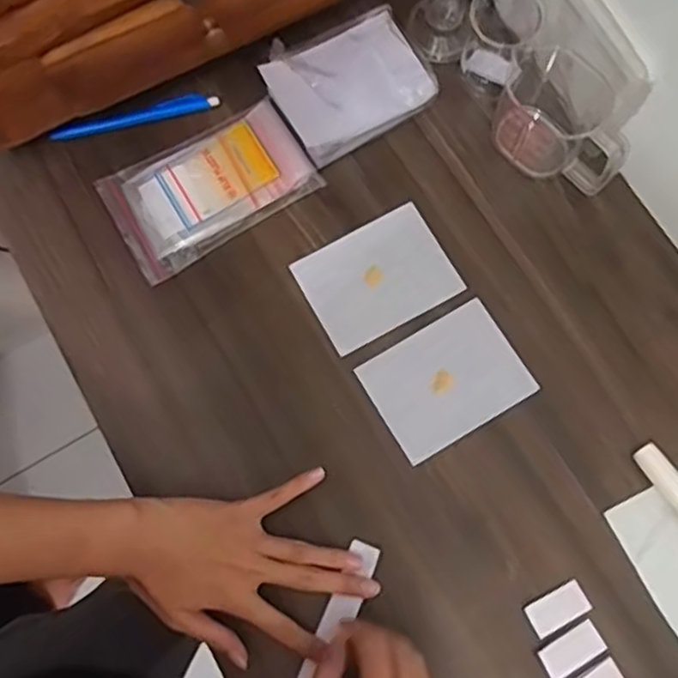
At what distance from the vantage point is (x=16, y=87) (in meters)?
0.486

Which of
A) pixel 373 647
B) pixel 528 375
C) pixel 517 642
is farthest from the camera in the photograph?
pixel 528 375

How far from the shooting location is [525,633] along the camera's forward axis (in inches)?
18.24

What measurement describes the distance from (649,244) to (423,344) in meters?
0.197

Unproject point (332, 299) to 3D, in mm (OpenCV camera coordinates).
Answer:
(-5, -31, 525)

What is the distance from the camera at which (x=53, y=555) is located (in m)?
0.388

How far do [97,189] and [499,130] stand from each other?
0.327m

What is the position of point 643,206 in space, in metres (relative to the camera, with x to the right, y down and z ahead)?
(0.239, -0.104, 0.535)

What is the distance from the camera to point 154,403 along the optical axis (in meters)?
0.519

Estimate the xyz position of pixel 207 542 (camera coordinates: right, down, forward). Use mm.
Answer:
(-85, 131, 438)

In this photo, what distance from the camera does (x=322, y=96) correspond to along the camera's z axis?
0.504 meters

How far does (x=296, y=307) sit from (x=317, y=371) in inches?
2.04

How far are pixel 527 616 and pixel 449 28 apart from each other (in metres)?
0.460

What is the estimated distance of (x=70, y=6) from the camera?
453 mm

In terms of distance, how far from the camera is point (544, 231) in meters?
0.538

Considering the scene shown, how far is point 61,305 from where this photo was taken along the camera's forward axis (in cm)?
52.7

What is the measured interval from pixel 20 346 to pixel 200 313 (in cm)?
96.0

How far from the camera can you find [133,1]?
0.469m

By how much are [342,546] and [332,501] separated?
32mm

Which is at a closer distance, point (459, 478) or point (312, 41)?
point (459, 478)

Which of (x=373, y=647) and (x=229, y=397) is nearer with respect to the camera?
(x=373, y=647)

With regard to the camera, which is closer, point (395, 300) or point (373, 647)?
point (373, 647)

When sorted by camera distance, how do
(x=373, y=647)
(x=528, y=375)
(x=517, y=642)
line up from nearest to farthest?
(x=373, y=647)
(x=517, y=642)
(x=528, y=375)
